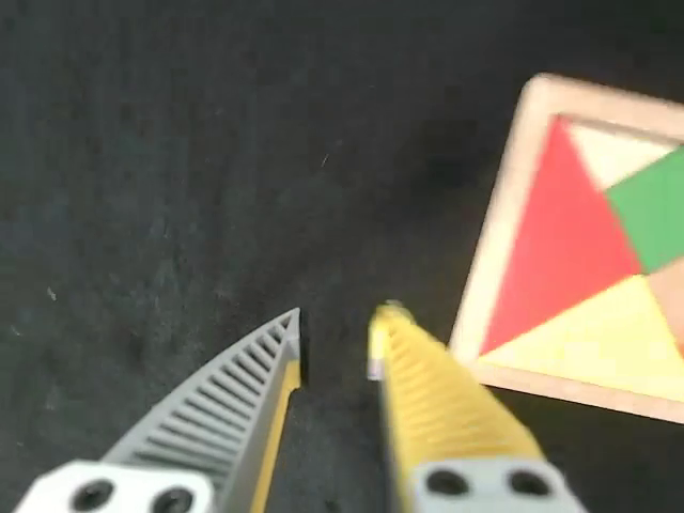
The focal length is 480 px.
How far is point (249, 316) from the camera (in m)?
0.193
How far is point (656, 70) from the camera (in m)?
0.165
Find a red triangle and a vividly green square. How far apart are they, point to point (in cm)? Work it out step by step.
Red triangle: pixel (573, 251), depth ≈ 18.1 cm
Vividly green square: pixel (647, 202), depth ≈ 17.5 cm
Offset in the image plane ≈ 2.9 cm
Depth offset = 18.1 - 17.5 = 0.6 cm
Straight-line distance = sqrt(offset in the image plane^2 + depth offset^2) = sqrt(2.9^2 + 0.6^2) = 3.0 cm
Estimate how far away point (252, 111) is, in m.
0.170
